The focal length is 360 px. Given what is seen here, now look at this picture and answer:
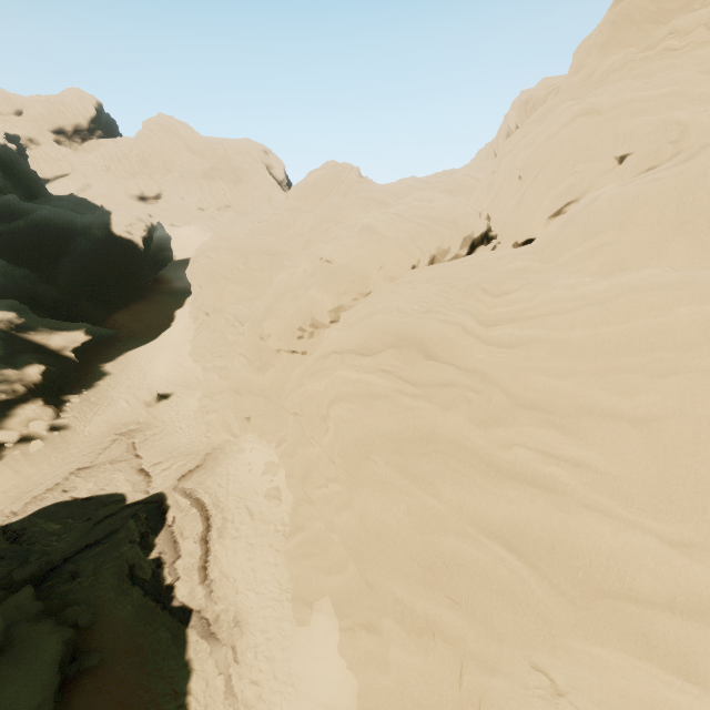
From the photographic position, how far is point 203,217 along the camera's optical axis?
77312mm

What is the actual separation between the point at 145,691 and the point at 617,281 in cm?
1869

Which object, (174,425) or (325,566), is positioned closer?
(325,566)

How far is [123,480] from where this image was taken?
19.8 meters

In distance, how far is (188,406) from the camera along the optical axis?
26453 millimetres

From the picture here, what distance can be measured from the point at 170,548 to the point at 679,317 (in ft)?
65.9

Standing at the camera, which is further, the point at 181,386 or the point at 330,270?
the point at 181,386

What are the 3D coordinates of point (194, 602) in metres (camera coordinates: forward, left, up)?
(13.97, 6.31, -9.76)

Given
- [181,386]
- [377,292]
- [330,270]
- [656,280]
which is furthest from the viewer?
[181,386]

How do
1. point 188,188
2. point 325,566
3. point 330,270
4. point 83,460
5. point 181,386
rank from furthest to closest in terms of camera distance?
point 188,188 > point 181,386 > point 83,460 > point 330,270 > point 325,566

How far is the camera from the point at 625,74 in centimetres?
1809

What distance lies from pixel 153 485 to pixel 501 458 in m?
18.6

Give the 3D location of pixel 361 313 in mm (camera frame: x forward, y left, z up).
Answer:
(13133, -226, 1539)

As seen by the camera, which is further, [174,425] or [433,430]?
[174,425]

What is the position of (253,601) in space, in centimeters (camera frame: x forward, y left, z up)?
(1368, 391, -951)

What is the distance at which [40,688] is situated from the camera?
1048 cm

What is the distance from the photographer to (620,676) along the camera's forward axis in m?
6.46

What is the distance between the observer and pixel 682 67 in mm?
15898

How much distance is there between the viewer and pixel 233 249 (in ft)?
100

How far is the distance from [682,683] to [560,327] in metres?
7.36

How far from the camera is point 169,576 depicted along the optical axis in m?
14.9

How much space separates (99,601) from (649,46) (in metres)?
35.8

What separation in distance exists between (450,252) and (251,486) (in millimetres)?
15652
